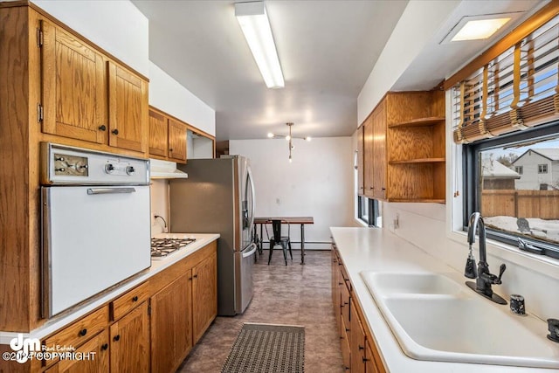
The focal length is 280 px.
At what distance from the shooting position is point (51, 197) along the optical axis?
1092 mm

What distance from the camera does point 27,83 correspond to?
1.05 metres

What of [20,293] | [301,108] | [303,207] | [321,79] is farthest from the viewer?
[303,207]

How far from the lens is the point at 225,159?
10.2 ft

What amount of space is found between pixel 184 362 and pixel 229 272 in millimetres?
969

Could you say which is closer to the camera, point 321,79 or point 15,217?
point 15,217

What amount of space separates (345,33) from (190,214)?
2.36 m

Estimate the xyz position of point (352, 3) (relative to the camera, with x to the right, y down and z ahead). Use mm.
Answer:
(446, -1121, 1692)

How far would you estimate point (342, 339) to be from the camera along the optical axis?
2.22 m

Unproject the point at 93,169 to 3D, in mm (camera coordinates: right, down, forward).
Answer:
(-879, -78, 1306)

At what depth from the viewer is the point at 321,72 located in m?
2.70

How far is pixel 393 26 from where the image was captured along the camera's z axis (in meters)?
1.94

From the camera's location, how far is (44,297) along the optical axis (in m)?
1.07

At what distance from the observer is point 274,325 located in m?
2.92

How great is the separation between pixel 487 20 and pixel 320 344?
2.61 m

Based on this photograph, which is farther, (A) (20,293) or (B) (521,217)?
(B) (521,217)

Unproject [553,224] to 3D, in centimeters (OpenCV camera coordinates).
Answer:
(117, 16, 118)

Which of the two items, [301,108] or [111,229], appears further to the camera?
[301,108]

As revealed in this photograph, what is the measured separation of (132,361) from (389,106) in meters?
2.45

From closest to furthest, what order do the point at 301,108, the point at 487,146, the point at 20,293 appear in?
the point at 20,293 < the point at 487,146 < the point at 301,108

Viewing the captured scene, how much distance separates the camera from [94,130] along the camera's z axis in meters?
1.37

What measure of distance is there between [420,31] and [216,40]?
1409 mm

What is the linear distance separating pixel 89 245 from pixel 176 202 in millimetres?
1939
